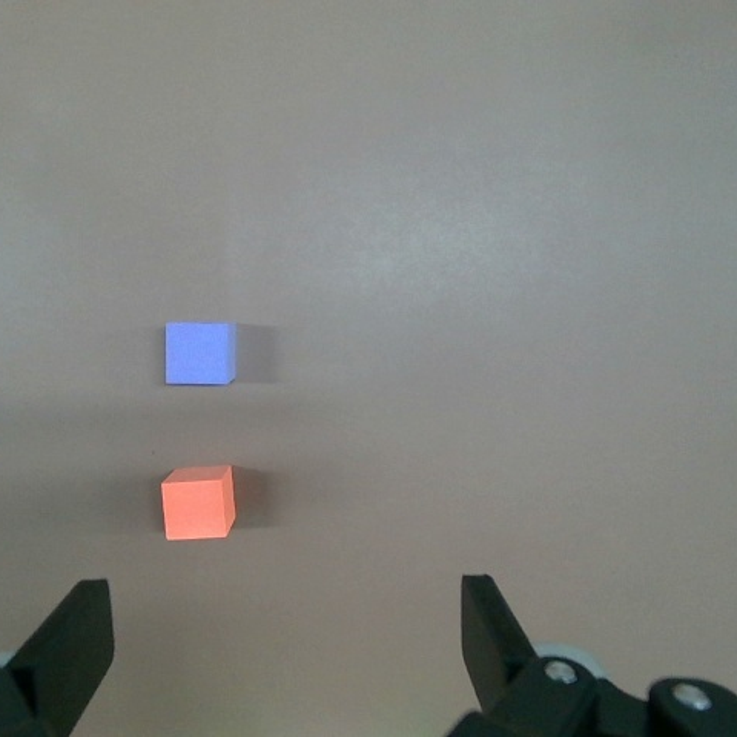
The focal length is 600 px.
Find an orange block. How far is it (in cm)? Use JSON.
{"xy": [198, 502], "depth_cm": 60.0}
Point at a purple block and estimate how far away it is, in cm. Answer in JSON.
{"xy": [201, 352], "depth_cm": 58.7}
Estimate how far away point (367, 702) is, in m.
0.687
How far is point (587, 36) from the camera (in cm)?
60.6
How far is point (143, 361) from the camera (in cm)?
64.8
